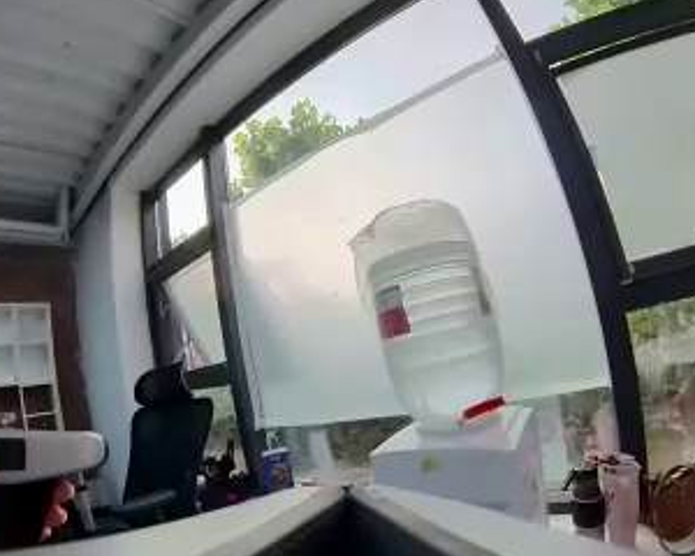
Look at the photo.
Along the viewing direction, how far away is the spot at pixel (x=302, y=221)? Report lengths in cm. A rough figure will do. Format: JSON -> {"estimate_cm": 164}
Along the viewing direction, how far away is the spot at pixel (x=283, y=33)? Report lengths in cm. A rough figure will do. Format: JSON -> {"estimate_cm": 153}
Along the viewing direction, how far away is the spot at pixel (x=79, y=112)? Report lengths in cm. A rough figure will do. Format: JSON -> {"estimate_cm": 189}
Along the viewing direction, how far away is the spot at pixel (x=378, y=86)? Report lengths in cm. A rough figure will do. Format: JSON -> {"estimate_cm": 145}
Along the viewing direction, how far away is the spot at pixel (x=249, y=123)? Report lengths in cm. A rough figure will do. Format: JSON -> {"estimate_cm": 194}
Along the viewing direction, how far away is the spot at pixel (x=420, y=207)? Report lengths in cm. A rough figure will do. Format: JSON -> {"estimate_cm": 71}
